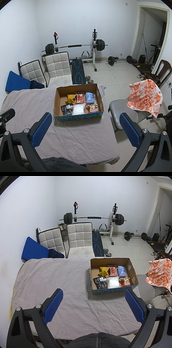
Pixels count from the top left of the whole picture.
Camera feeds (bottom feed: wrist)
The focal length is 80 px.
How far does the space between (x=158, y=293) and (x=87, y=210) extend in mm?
2286

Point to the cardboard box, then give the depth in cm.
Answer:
(132, 268), 55.5 cm

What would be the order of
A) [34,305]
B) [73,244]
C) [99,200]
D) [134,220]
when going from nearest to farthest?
[34,305], [73,244], [99,200], [134,220]

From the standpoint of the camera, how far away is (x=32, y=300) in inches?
19.25

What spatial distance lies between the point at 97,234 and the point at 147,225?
1899 mm

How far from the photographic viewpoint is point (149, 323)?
0.039 metres

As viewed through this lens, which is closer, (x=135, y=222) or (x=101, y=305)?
(x=101, y=305)

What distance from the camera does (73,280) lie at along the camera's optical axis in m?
0.619

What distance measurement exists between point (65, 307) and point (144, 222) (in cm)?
304.1

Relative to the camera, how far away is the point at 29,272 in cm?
66.1

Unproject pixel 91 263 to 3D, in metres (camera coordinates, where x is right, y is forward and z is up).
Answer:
(0.047, 0.665, -0.015)

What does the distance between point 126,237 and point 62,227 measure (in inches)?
73.59

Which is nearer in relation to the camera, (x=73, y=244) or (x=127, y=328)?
(x=127, y=328)

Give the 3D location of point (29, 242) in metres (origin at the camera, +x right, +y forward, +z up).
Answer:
(-0.709, 0.808, 0.244)

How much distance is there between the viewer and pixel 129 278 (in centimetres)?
56.5

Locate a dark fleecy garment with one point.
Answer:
(98, 340)

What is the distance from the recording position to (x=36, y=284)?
23.27 inches

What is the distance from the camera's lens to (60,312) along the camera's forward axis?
0.452 m

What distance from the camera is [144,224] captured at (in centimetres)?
200.7
